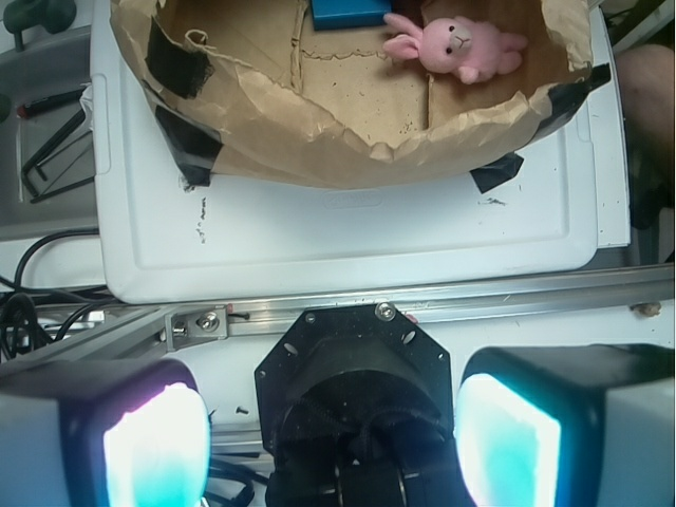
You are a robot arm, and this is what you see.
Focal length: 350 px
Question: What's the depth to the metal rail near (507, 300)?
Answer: 305 millimeters or so.

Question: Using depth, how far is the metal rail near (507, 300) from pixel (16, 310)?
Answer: I'd say 464 millimeters.

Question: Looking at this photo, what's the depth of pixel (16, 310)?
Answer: 316 millimeters, roughly.

